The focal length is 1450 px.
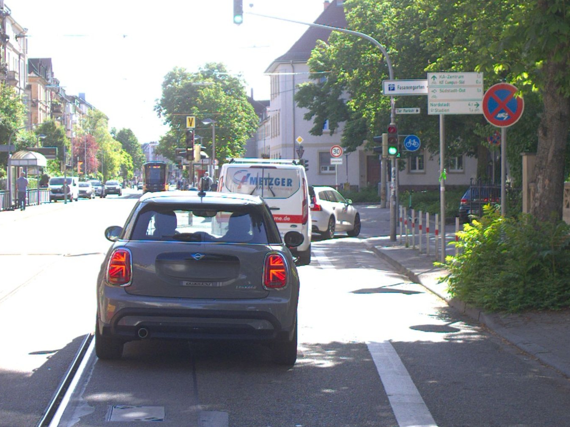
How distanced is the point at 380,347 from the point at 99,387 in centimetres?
407

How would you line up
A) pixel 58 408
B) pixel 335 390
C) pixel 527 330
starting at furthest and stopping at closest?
pixel 527 330, pixel 335 390, pixel 58 408

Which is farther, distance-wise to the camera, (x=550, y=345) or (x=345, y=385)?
(x=550, y=345)

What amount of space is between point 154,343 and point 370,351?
108 inches

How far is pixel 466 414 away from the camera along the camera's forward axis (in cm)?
1016

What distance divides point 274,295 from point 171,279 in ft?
2.87

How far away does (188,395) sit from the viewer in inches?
408

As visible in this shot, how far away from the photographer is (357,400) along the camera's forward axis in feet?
34.2

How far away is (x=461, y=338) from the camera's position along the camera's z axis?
15181 millimetres

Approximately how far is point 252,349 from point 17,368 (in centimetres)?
252

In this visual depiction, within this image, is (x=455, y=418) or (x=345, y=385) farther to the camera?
(x=345, y=385)

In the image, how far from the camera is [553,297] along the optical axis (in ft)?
56.3

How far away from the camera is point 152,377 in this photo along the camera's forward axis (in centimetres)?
1136

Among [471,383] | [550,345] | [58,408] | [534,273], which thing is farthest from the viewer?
[534,273]

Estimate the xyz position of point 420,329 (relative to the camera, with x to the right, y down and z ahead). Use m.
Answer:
(1.50, 1.27, 16.02)

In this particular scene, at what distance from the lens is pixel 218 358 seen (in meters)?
12.6

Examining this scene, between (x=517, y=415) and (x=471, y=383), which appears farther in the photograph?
(x=471, y=383)

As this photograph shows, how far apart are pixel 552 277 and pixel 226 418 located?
344 inches

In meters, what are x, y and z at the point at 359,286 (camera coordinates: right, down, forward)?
(1.16, 1.14, 22.82)

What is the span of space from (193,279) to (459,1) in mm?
37136

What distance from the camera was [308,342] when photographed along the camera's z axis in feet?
46.4

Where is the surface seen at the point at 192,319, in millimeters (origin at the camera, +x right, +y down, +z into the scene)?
(-731, 832, 11473)

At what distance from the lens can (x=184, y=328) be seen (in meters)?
11.5
